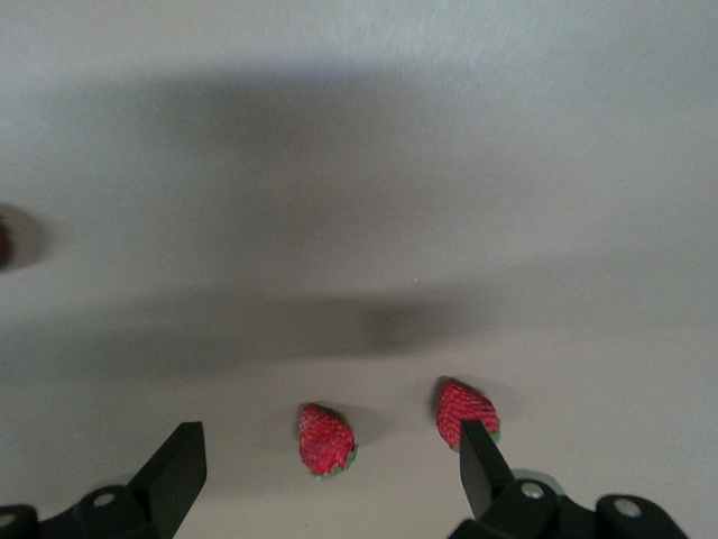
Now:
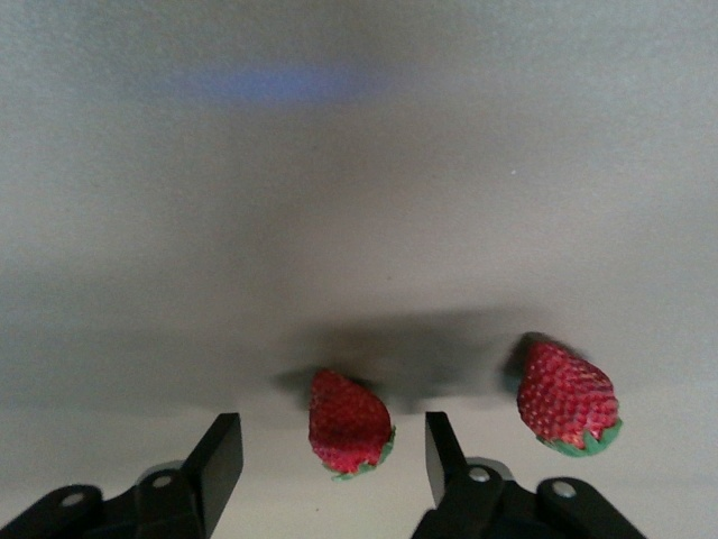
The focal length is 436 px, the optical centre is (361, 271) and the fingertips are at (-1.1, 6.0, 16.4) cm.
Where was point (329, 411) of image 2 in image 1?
[311, 428]
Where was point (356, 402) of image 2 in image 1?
[330, 424]
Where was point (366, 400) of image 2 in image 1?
[337, 423]
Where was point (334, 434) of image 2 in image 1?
[316, 447]
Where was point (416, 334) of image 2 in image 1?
[368, 378]
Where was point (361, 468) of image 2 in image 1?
[334, 470]
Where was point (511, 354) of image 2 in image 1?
[431, 391]
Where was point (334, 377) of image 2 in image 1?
[315, 407]
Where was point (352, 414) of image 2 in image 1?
[325, 429]
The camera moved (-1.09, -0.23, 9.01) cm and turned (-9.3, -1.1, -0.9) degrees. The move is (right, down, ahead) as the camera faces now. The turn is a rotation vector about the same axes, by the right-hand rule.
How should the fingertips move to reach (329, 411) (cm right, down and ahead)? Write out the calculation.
In image 1: (311, 428)
Lens distortion: small
With the camera's turn undone = (311, 428) rotated by (9.3, 1.1, 0.9) degrees = (320, 351)
Shift in y = 351 - 411 = -60 px
Pixels from centre = 351 - 271 = 80 px
Depth = (focal length * move down - pixels from centre * move ahead) / shift = (436 * (-0.23) - 80 * 9.01) / (-60) = (-100.28 - 720.8) / (-60) = -821.08 / (-60) = 13.7 cm
Right of the camera = (x - centre x) * depth / focal length = (329 - 361) * 13.7 / 436 = -1.0 cm
Down from the camera = (y - centre y) * depth / focal length = (411 - 271) * 13.7 / 436 = 4.4 cm
From the fingertips = (right, down, depth) - fingertips = (-1.0, 4.4, 13.7) - (-1.1, 6.0, 16.4) = (0.1, -1.6, -2.7) cm
Between the fingers? no
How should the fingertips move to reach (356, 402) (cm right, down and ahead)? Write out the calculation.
In image 1: (330, 424)
Lens distortion: small
With the camera's turn undone = (330, 424) rotated by (9.3, 1.1, 0.9) degrees = (338, 348)
Shift in y = 348 - 402 = -54 px
Pixels from centre = 348 - 271 = 77 px
Depth = (focal length * move down - pixels from centre * move ahead) / shift = (436 * (-0.23) - 77 * 9.01) / (-54) = (-100.28 - 693.77) / (-54) = -794.05 / (-54) = 14.7 cm
Right of the camera = (x - centre x) * depth / focal length = (356 - 361) * 14.7 / 436 = -0.2 cm
Down from the camera = (y - centre y) * depth / focal length = (402 - 271) * 14.7 / 436 = 4.4 cm
From the fingertips = (right, down, depth) - fingertips = (-0.2, 4.4, 14.7) - (-1.1, 6.0, 16.4) = (0.9, -1.6, -1.7) cm
Between the fingers? maybe
